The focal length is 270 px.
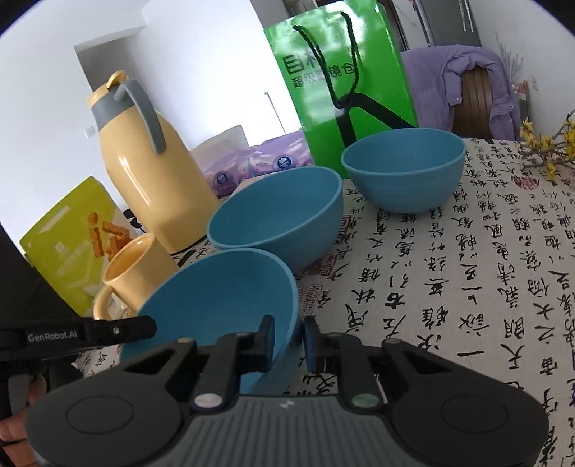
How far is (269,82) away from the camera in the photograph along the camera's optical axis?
2216 mm

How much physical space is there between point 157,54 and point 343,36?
338.9 cm

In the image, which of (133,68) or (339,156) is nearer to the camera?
(339,156)

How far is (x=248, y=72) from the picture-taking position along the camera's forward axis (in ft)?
7.17

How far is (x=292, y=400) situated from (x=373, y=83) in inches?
14.58

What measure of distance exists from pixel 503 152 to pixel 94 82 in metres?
4.99

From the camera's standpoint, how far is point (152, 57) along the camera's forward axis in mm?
2270

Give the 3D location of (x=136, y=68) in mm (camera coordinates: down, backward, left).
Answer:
(-2537, -2431, 2020)

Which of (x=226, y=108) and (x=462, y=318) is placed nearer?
(x=462, y=318)

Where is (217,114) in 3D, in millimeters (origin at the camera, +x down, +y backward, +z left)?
(-1672, -2677, 811)

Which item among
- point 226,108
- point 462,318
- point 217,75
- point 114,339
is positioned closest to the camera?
point 114,339

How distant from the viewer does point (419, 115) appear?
0.76m

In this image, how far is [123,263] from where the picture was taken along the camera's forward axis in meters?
0.34

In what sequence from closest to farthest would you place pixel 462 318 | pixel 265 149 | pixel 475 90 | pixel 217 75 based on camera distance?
pixel 462 318 < pixel 265 149 < pixel 475 90 < pixel 217 75

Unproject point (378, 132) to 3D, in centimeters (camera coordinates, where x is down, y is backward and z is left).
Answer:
(-18.2, -33.4, -12.9)

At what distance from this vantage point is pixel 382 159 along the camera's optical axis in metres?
0.33

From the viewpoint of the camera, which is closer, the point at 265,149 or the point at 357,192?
the point at 357,192

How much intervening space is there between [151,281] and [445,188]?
0.35 meters

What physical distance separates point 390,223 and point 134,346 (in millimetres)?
282

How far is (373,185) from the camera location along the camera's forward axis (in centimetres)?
24.8

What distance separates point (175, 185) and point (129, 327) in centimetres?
26.9

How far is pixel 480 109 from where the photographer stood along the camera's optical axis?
0.64 m

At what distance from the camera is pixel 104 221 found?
0.42 m
